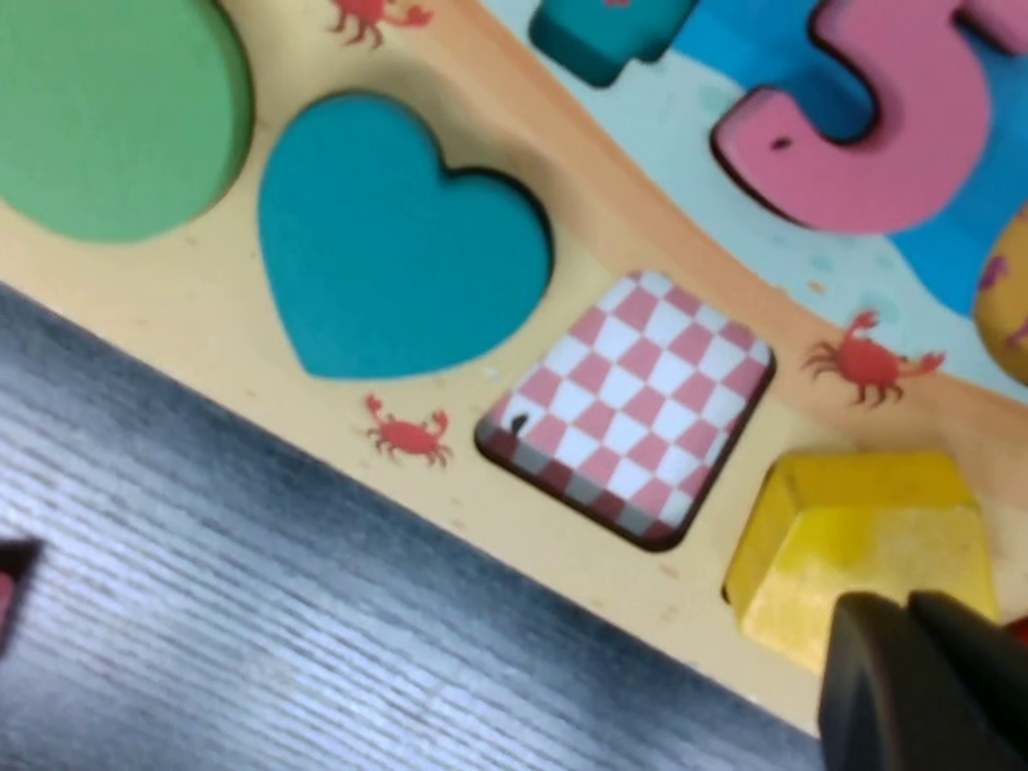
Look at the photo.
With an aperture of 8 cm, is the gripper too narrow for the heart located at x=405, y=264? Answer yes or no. No
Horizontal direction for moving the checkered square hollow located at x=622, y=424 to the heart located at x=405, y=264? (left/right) Left
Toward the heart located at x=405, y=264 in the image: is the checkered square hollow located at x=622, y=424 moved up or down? Up
